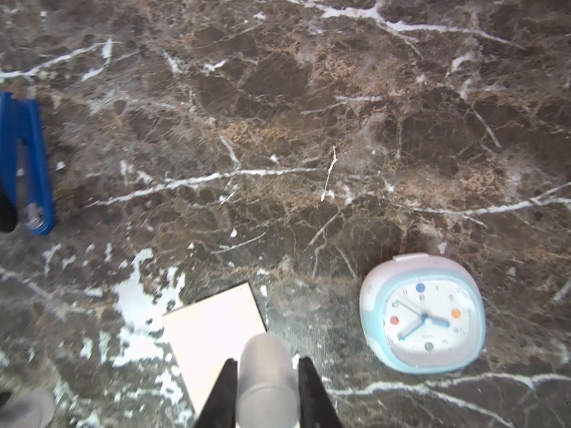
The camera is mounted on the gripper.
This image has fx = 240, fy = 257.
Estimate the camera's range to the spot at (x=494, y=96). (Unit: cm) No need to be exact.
Roughly 25 cm from the viewpoint.
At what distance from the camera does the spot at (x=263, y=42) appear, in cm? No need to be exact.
26 cm or so.
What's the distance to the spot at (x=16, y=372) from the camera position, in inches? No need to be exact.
11 in, roughly.
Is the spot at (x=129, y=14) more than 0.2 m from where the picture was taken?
yes
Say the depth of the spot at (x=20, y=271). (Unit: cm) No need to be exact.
28 cm.
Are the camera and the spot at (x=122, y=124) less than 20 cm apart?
no
